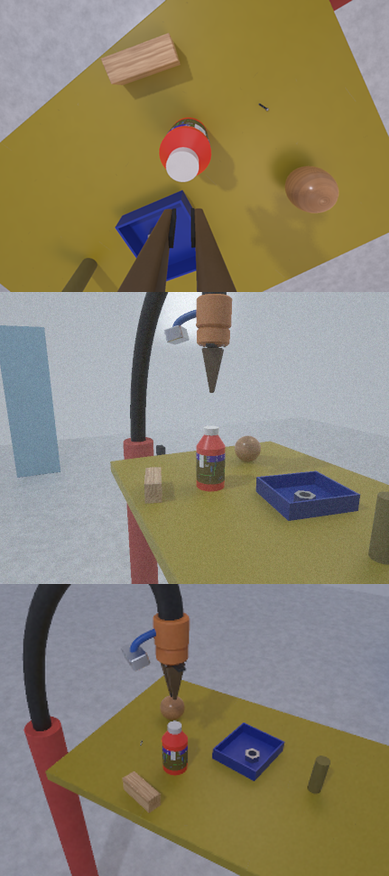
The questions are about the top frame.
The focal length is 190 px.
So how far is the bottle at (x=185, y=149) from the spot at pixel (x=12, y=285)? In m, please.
About 0.505 m

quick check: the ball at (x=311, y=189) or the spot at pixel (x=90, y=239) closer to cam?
The ball at (x=311, y=189)

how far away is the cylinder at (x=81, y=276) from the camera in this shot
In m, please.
About 0.328 m

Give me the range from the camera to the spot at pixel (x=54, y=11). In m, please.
About 1.061 m

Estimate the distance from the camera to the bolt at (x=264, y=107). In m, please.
About 0.275 m

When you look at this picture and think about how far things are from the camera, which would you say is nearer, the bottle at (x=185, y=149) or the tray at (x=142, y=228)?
The bottle

